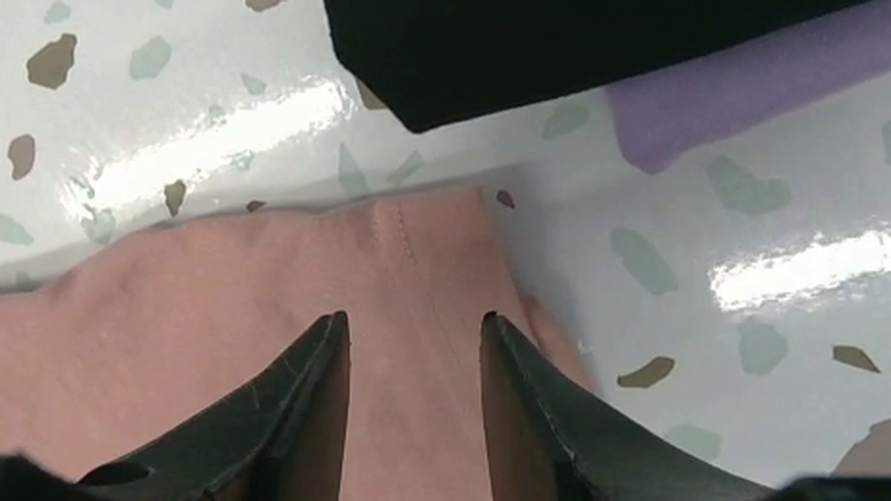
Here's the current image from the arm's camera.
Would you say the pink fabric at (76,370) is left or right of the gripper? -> left
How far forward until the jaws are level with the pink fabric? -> 29 mm
